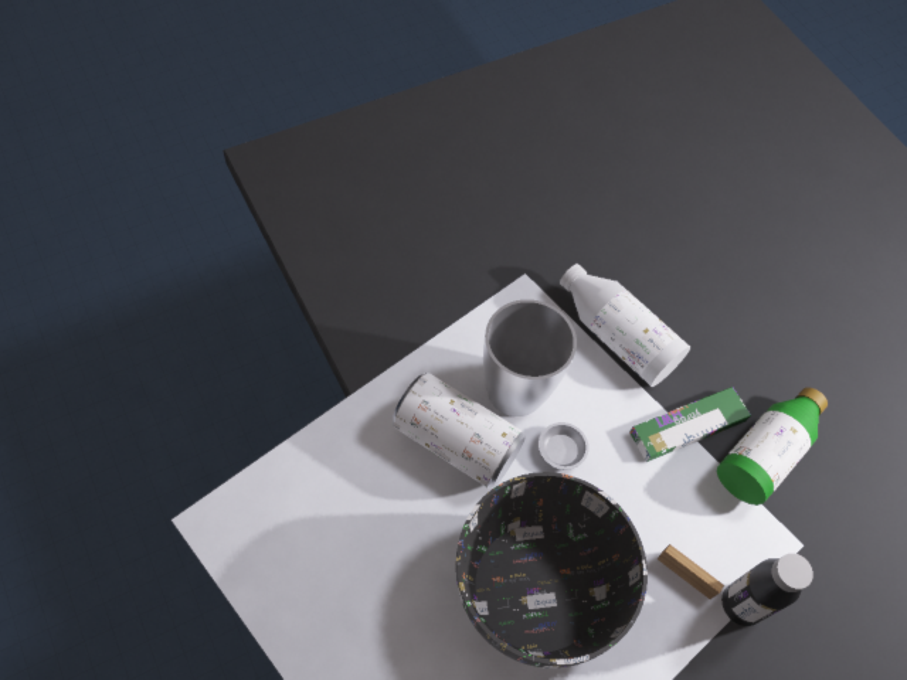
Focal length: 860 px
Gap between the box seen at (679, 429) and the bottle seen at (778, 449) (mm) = 10
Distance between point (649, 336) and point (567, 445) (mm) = 144
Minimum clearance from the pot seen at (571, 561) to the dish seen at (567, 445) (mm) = 48
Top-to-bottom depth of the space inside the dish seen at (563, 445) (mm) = 11
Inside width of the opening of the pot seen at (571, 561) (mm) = 160
